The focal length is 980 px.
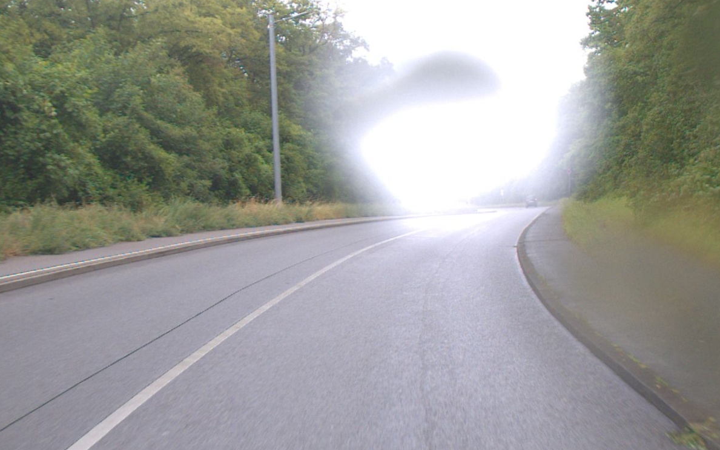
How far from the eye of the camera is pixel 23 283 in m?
14.2

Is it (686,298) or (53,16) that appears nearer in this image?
(686,298)

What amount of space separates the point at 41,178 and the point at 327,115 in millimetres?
48218

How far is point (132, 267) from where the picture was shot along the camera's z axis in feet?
59.9

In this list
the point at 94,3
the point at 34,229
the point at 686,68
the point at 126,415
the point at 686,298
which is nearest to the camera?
the point at 126,415

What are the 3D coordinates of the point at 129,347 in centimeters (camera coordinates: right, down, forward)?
(-219, 111, 934)

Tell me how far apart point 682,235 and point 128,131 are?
1832cm

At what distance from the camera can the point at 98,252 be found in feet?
70.7

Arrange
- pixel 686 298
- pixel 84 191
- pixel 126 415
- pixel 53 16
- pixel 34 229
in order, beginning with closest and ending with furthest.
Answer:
pixel 126 415 → pixel 686 298 → pixel 34 229 → pixel 84 191 → pixel 53 16

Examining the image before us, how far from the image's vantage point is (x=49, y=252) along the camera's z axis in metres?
21.3

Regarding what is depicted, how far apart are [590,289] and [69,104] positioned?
17.6m

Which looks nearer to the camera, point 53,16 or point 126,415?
point 126,415

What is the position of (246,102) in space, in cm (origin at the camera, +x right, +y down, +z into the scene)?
(-634, -653, 5435)

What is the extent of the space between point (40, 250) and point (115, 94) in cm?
1342

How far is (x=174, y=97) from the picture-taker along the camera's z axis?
37949 mm

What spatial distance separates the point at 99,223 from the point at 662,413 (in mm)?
20311

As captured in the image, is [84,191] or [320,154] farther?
[320,154]

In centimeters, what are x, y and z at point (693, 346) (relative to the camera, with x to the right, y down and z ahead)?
(300, 104, 888)

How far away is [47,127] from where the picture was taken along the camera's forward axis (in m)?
26.0

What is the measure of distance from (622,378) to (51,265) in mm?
11965

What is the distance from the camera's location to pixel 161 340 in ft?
32.2

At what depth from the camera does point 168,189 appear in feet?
110

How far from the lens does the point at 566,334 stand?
414 inches
